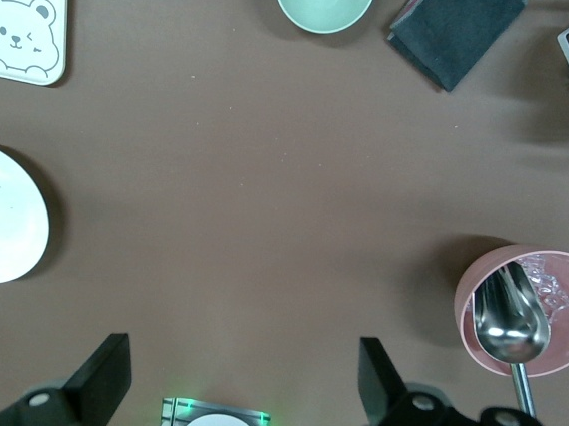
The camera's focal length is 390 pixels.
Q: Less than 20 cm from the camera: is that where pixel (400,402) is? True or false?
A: True
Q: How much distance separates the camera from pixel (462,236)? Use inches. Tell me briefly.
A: The estimated depth of pixel (462,236) from the camera is 23.7 in.
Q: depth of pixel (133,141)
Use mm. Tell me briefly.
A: The estimated depth of pixel (133,141) from the camera is 555 mm.
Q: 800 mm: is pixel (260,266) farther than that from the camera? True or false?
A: False
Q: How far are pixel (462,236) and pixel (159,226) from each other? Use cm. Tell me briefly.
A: The distance from pixel (462,236) to pixel (159,226) is 46.6 cm.
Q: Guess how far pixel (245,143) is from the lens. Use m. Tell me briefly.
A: The camera is separated from pixel (245,143) by 0.557 m.
